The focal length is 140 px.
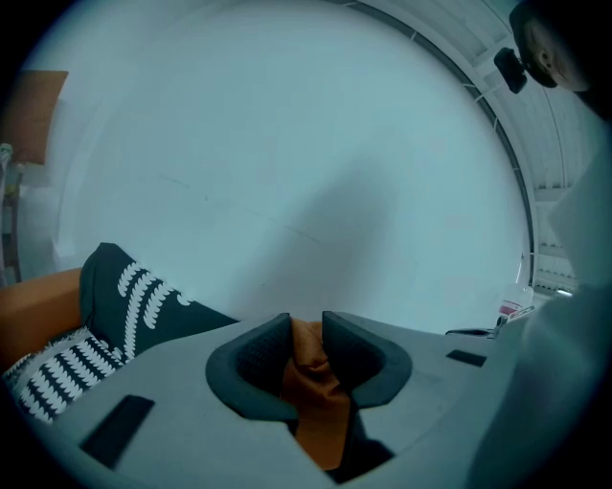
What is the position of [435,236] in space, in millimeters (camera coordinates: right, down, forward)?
(474, -26, 426)

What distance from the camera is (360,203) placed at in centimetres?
37.6

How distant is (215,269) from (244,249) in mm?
101

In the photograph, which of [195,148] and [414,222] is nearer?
[195,148]

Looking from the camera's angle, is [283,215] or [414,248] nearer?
[283,215]

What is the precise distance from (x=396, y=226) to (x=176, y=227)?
0.633m

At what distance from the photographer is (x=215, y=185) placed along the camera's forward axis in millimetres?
324

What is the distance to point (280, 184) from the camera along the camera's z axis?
346mm

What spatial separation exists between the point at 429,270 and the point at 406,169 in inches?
14.54

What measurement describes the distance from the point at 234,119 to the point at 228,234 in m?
0.332

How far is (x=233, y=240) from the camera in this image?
346 millimetres

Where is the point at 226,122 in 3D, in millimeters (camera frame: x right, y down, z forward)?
(-226, -342, 305)

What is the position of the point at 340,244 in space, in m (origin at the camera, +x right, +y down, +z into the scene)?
(0.092, 0.000, 0.381)

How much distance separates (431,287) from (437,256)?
122 millimetres

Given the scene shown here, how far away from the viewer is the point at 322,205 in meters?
0.364

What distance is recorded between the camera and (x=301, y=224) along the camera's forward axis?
1.190ft

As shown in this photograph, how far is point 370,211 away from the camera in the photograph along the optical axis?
38.2 centimetres

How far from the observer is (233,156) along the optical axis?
32.2 cm

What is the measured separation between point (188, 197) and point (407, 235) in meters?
0.654

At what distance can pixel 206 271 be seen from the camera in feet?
1.127
